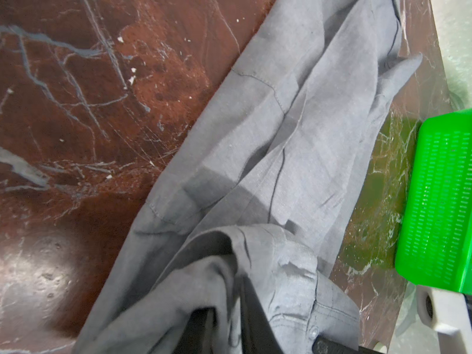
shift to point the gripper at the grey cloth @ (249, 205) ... Right by 16 millimetres, up by 4 millimetres.
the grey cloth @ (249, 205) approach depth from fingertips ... 61 millimetres.
